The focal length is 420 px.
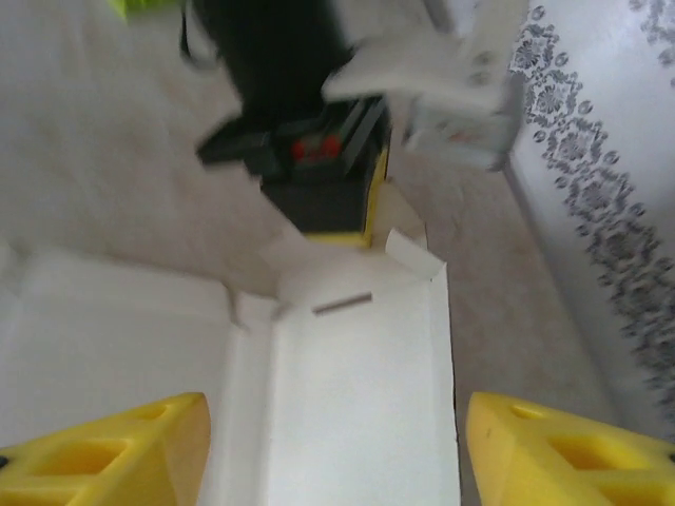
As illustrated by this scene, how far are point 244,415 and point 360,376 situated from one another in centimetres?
9.1

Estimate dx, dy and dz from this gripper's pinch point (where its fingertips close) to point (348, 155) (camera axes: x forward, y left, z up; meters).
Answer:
(0.070, -0.004, 0.075)

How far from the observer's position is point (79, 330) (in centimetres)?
24.7

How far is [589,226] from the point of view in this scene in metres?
0.456

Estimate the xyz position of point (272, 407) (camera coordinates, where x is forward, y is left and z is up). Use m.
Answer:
(0.286, 0.045, -0.104)

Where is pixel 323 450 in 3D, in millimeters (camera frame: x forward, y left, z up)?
(243, 8, -113)

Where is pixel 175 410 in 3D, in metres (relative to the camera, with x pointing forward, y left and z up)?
(0.080, 0.031, -0.030)

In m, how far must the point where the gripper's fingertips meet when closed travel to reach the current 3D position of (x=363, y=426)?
0.147

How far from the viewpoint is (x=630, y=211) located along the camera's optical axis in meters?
0.422

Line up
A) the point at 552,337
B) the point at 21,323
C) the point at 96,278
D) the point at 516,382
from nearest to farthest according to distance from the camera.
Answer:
the point at 21,323 → the point at 96,278 → the point at 516,382 → the point at 552,337

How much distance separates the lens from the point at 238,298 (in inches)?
11.80

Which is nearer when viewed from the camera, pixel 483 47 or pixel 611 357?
pixel 483 47

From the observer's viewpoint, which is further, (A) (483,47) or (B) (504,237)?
(B) (504,237)

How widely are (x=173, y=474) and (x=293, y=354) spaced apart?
0.217 metres

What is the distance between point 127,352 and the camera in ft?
0.839

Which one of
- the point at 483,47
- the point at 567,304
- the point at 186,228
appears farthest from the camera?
the point at 567,304

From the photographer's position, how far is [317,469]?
0.792 ft

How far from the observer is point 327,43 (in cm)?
16.8

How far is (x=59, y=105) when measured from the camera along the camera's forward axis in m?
0.282

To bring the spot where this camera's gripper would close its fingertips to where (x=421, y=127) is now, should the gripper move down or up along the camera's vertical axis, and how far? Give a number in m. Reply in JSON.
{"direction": "up", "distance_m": 0.086}

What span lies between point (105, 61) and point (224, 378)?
0.819 ft

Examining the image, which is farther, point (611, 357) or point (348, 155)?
point (611, 357)

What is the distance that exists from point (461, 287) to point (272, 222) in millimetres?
197

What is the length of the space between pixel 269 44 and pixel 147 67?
0.697ft

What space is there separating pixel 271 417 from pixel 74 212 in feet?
0.616

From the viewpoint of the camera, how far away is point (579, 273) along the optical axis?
1.559 ft

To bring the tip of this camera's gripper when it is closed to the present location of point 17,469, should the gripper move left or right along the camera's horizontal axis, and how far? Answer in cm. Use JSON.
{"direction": "left", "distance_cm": 4.8}
